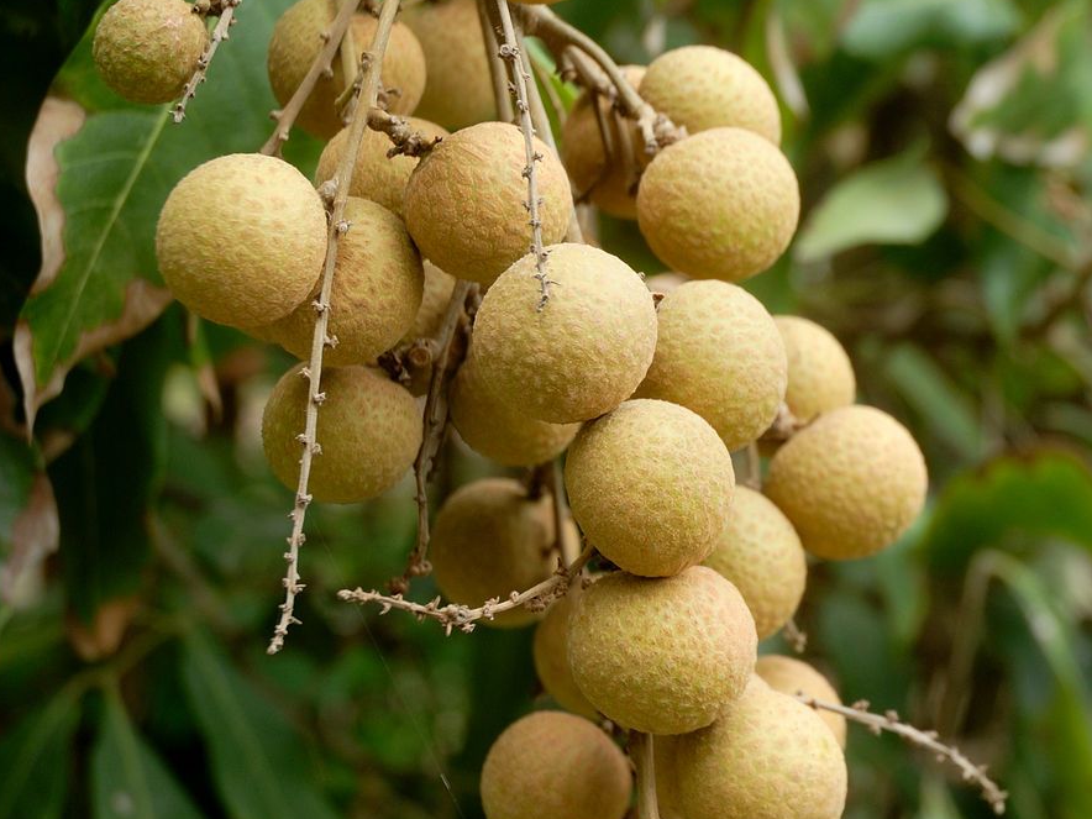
The estimated depth of the green leaf at pixel column 147, row 138 from the camera is 32 cm.
The estimated depth of the twig at pixel column 321, row 299 from the camera is 26 cm.
The estimated depth of the single longan fruit at pixel column 762, row 781 from the camera is 26 cm.
